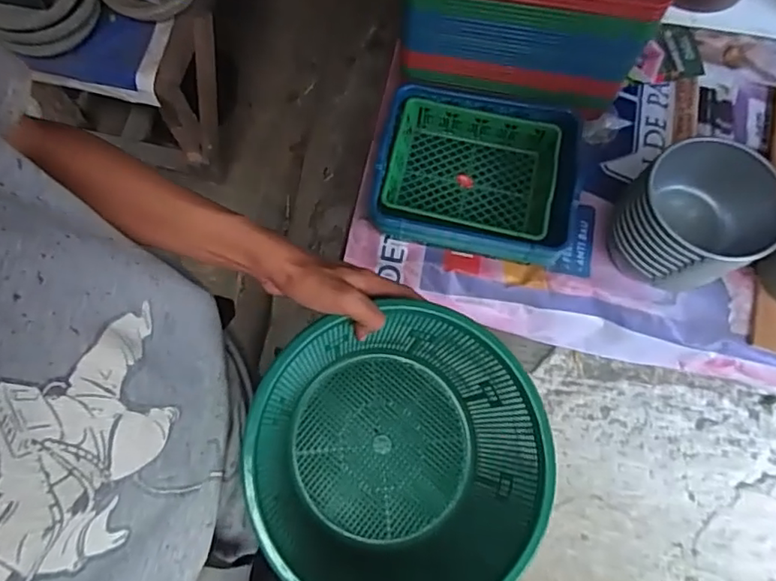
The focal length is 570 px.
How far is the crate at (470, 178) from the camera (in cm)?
102.2
